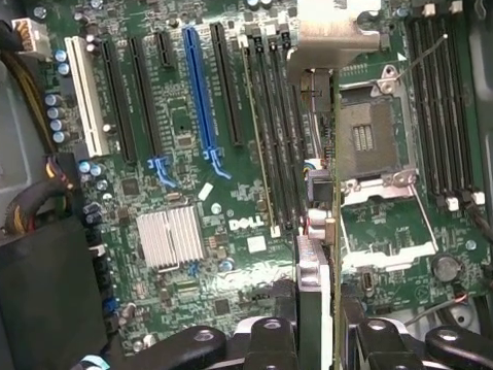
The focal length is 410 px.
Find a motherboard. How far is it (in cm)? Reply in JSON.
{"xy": [188, 131], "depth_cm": 30.8}
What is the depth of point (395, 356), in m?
0.095
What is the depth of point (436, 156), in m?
0.316
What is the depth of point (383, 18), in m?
0.305
